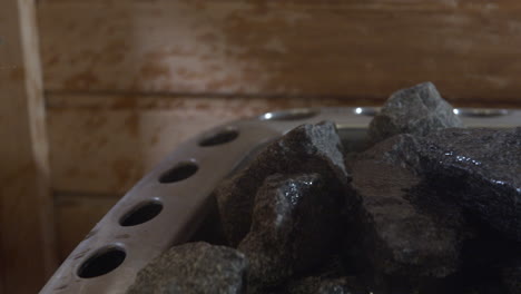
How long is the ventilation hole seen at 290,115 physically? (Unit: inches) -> 1.8 in
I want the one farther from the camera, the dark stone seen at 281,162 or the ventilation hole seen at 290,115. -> the ventilation hole
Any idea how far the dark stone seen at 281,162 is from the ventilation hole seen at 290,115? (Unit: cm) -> 17.6 cm
